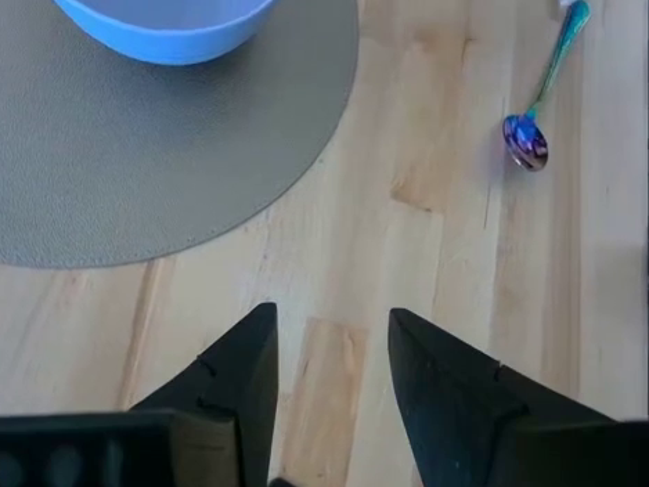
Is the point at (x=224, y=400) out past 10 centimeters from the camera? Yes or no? no
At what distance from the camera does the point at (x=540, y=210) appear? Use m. 0.358 meters
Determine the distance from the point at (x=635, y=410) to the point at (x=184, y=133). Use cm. 38.5 centimeters
